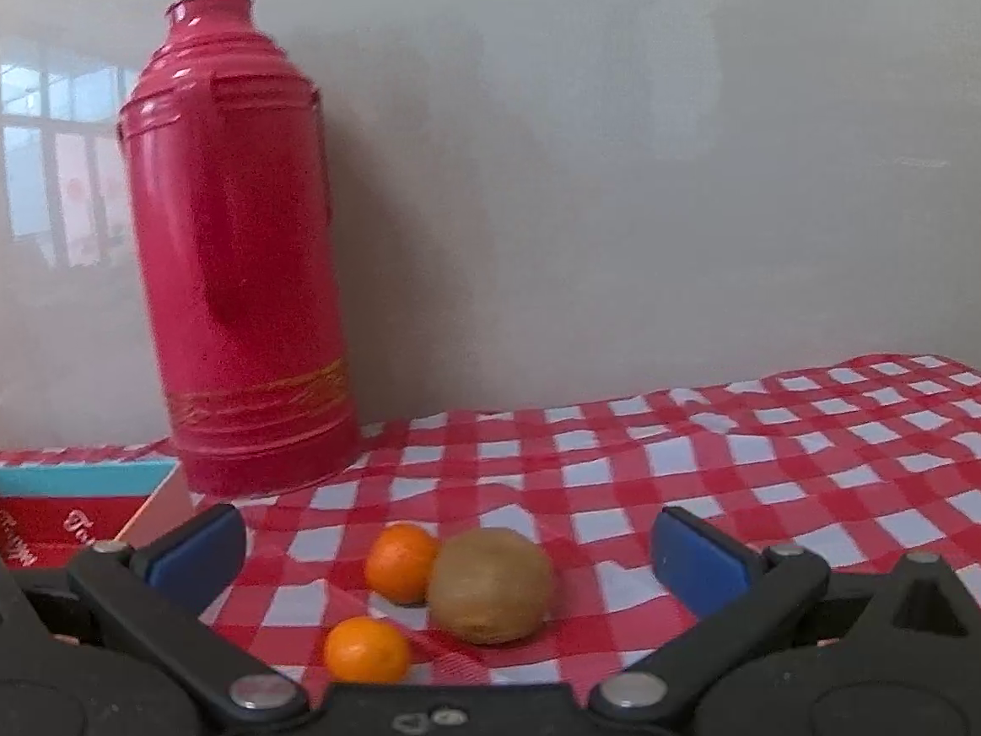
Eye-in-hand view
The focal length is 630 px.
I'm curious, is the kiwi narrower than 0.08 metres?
Yep.
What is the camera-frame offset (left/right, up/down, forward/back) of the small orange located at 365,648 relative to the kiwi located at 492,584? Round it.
0.05 metres left, 0.02 metres down, 0.02 metres back.
